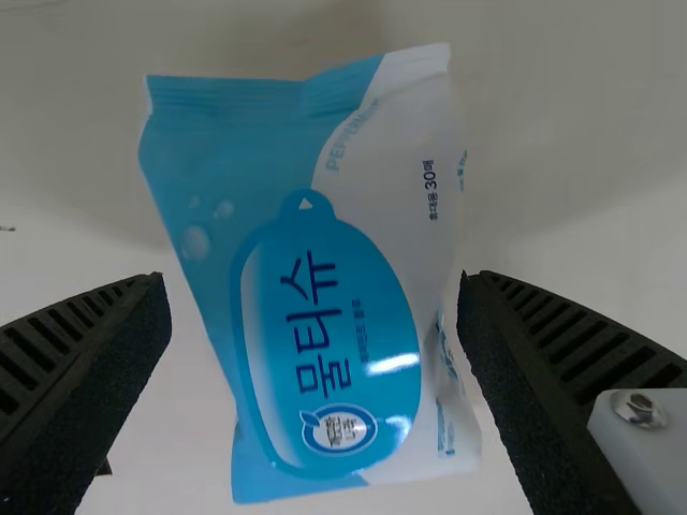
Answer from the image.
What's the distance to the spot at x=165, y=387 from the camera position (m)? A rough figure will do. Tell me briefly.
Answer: The camera sees the spot at x=165, y=387 at a depth of 0.18 m.
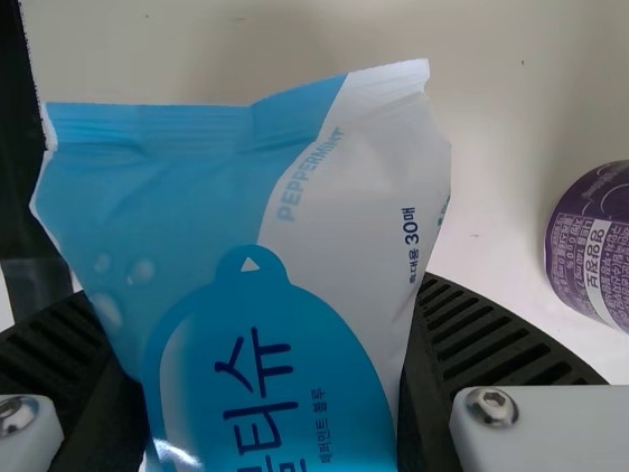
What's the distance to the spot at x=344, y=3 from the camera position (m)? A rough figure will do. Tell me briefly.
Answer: The camera sees the spot at x=344, y=3 at a depth of 0.13 m.
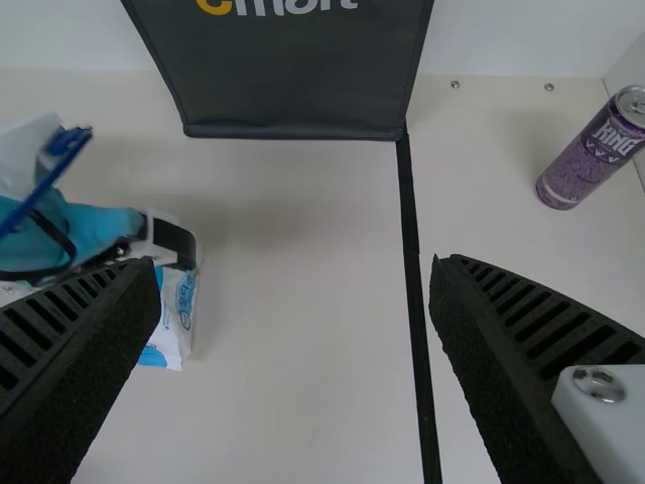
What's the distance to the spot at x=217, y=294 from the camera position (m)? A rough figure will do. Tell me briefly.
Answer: The camera sees the spot at x=217, y=294 at a depth of 0.45 m.
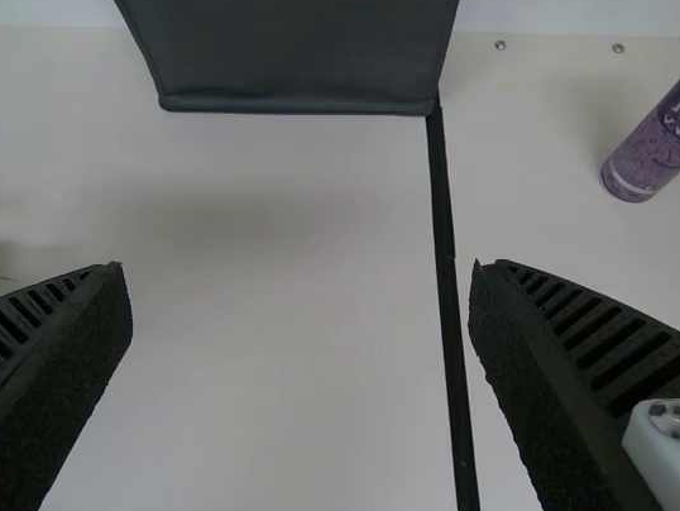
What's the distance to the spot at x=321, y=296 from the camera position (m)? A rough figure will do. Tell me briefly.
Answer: The camera sees the spot at x=321, y=296 at a depth of 0.46 m.
